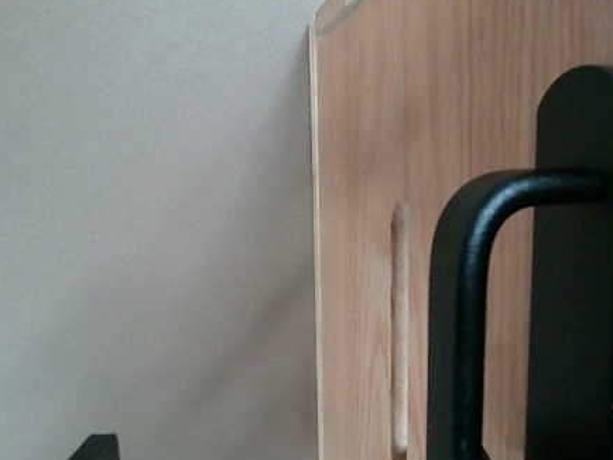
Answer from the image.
Length of the straight line joining pixel (291, 325) and pixel (173, 144)?
[A] 21.7 cm
[B] 14.1 cm
=> [B] 14.1 cm
Find the distance between pixel (24, 332) and the camera.
[A] 71.5 cm
[B] 33.4 cm
=> [B] 33.4 cm
What distance is pixel (173, 144) from the camera at?
[A] 16.3 cm
[B] 70.6 cm
[C] 7.9 cm
[D] 34.0 cm
=> [D] 34.0 cm
Depth reading at pixel (291, 325)?
[A] 21.0 cm
[B] 37.0 cm
=> [B] 37.0 cm
How far from the camera would you say pixel (592, 184) is?
[A] 10.5 cm
[B] 39.8 cm
[C] 20.4 cm
[D] 5.4 cm
=> [A] 10.5 cm
Pixel (503, 4) and pixel (406, 345): which is further from the camera?
[A] pixel (406, 345)
[B] pixel (503, 4)
=> [A] pixel (406, 345)
Between pixel (24, 332) and pixel (592, 184), how far is it?
[A] 9.9 cm
[B] 18.1 cm
[C] 33.0 cm
[D] 5.4 cm
=> [C] 33.0 cm
Depth estimate for pixel (425, 209), please.
[A] 11.4 cm
[B] 19.4 cm
=> [B] 19.4 cm
